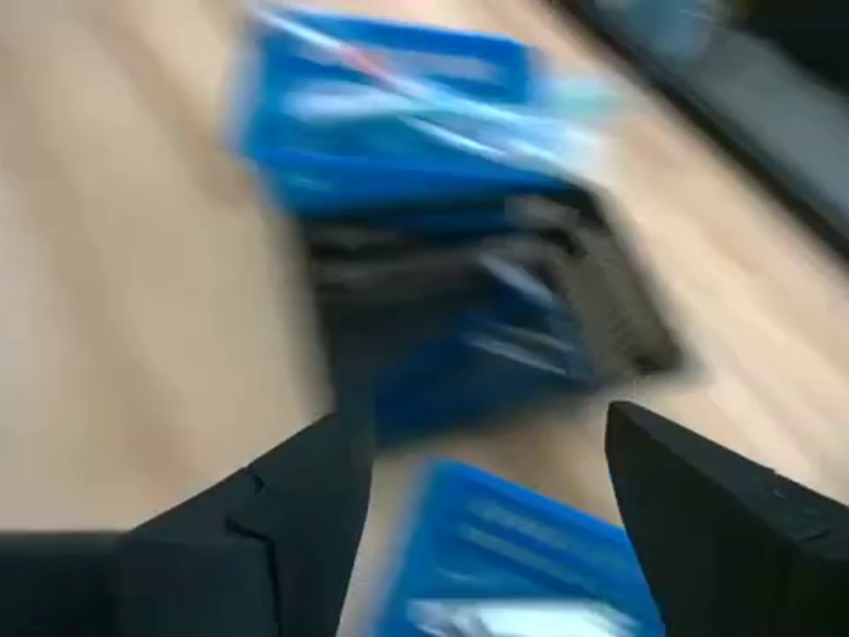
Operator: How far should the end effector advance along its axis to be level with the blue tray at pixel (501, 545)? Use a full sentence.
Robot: The approach-axis offset between the TCP and the blue tray at pixel (501, 545) is 0.082 metres.
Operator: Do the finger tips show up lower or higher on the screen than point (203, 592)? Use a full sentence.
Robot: The finger tips are higher in the picture.
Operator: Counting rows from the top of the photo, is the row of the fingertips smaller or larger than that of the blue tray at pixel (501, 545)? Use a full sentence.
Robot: The row number is smaller for the fingertips.
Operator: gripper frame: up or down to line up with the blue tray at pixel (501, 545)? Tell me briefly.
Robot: It's down in the gripper's frame.
